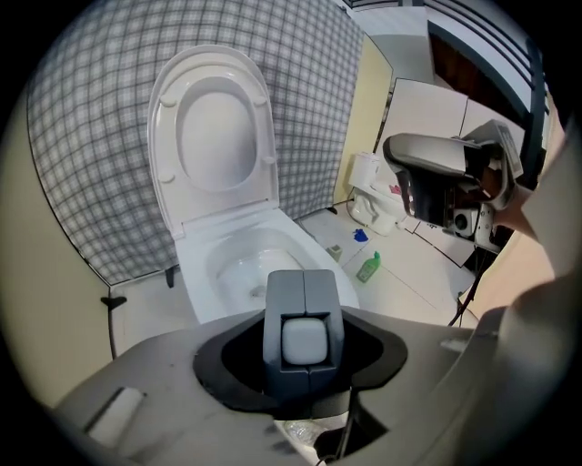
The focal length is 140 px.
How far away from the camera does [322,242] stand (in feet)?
3.388

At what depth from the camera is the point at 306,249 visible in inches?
14.81

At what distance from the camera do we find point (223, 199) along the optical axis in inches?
14.65

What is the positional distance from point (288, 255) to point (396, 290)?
32.24 inches

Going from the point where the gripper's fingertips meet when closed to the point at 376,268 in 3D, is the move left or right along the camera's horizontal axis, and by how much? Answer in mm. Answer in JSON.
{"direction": "right", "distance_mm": 452}

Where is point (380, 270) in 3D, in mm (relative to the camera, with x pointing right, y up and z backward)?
(619, -258, -877)

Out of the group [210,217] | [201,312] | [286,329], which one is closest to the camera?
[286,329]

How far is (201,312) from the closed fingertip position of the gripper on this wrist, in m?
0.225

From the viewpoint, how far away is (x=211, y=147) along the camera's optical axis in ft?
1.065

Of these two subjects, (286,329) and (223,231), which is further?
(223,231)

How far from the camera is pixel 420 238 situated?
4.247 ft

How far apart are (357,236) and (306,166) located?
71.7 cm

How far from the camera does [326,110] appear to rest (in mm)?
708

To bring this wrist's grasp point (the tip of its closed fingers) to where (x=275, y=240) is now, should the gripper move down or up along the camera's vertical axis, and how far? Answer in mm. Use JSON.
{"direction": "up", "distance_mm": 34}

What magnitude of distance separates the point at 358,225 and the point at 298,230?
3.491ft

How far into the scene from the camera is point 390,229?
1.197 m

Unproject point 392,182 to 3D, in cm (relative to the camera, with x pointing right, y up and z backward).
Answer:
(123.3, 66.2, -145.2)

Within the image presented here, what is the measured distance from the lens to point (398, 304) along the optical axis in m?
0.684

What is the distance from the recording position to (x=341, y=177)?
126.2 centimetres

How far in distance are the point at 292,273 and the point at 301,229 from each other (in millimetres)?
345

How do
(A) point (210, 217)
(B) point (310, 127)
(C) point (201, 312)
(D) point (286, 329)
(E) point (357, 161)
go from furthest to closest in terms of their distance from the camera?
1. (E) point (357, 161)
2. (B) point (310, 127)
3. (A) point (210, 217)
4. (C) point (201, 312)
5. (D) point (286, 329)

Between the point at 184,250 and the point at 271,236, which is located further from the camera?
the point at 271,236

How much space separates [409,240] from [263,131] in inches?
64.99

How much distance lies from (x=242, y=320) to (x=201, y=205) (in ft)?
1.225

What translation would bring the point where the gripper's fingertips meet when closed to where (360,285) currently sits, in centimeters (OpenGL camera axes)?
(40.2, -25.9, -66.6)

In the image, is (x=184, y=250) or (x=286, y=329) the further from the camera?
(x=184, y=250)

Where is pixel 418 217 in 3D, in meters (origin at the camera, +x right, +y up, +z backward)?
(0.143, 0.020, -0.126)
